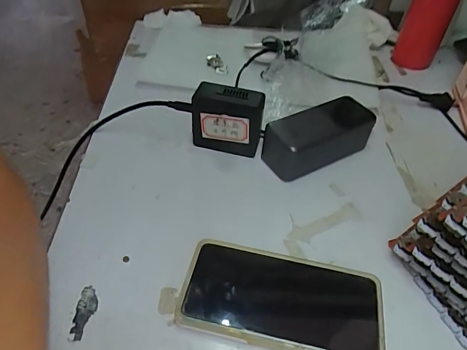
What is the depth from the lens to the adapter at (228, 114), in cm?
44.6
